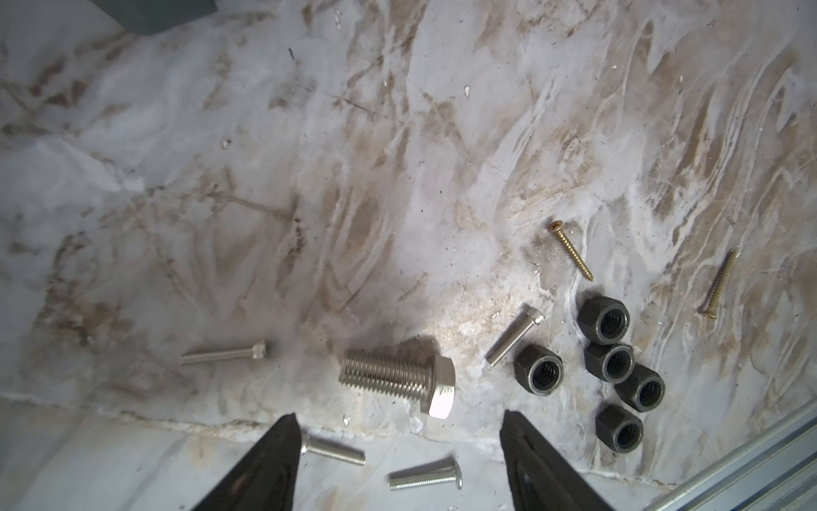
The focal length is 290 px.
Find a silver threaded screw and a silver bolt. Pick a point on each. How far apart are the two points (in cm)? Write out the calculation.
Silver threaded screw: at (401, 378), depth ~ 12.8 cm
Silver bolt: at (447, 474), depth ~ 15.4 cm
Offset across the image ~ 6.2 cm
Depth offset = 15.4 - 12.8 = 2.6 cm
Straight-line distance = sqrt(offset across the image**2 + depth offset**2) = sqrt(6.2**2 + 2.6**2) = 6.7 cm
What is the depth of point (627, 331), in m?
0.17
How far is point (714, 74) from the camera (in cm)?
14.9
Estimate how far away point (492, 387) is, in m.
0.15
